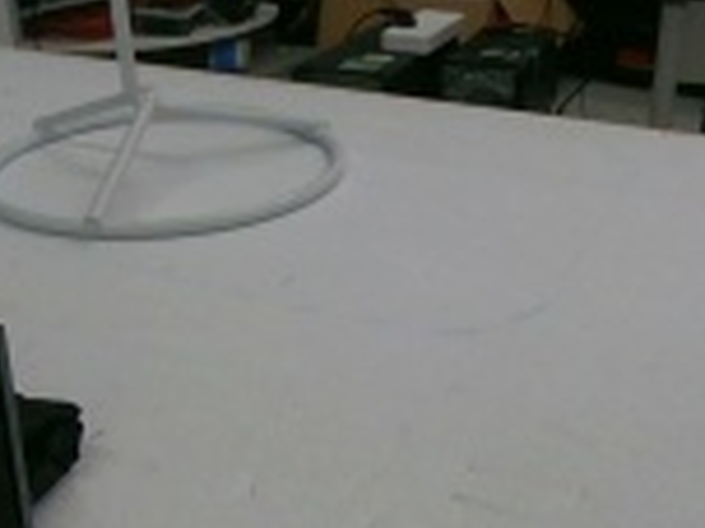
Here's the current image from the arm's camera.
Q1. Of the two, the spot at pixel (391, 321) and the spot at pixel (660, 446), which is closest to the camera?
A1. The spot at pixel (660, 446)

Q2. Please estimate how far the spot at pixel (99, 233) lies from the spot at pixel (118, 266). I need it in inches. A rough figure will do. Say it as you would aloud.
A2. One inch

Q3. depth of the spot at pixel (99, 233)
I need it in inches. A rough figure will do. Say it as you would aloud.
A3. Thirteen inches

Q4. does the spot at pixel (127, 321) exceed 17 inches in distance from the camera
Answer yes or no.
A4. No

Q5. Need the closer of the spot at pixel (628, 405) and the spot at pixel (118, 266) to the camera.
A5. The spot at pixel (628, 405)

